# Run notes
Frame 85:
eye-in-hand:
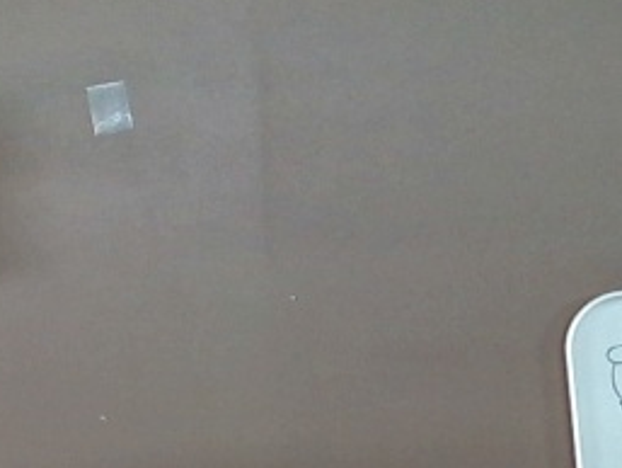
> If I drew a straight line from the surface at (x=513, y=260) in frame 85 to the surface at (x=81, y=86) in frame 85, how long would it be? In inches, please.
Approximately 11.4 inches
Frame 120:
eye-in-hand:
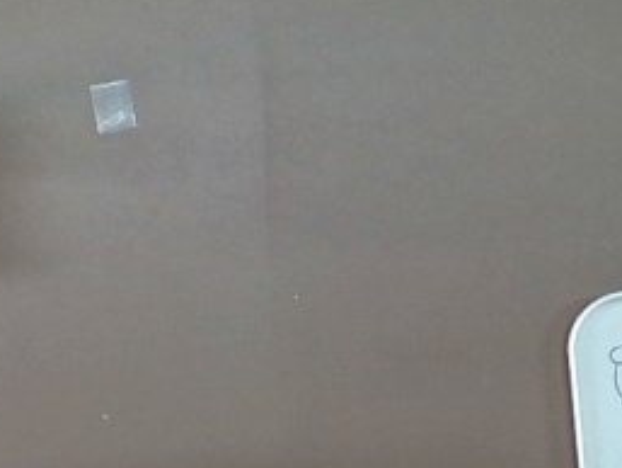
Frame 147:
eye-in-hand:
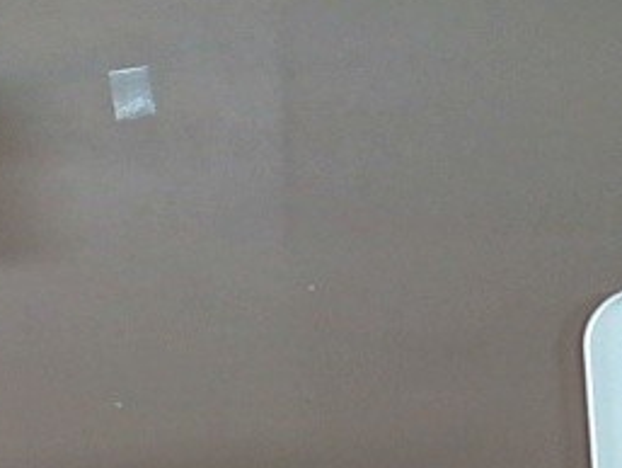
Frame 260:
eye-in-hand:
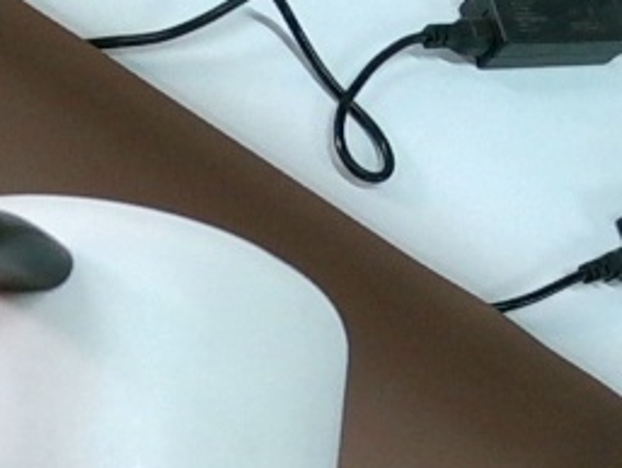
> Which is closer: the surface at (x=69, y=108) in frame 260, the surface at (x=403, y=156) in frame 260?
The surface at (x=69, y=108) in frame 260
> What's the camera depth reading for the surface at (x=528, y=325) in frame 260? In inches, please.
Approximately 21.9 inches
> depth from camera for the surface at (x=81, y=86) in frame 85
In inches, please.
Approximately 22.9 inches
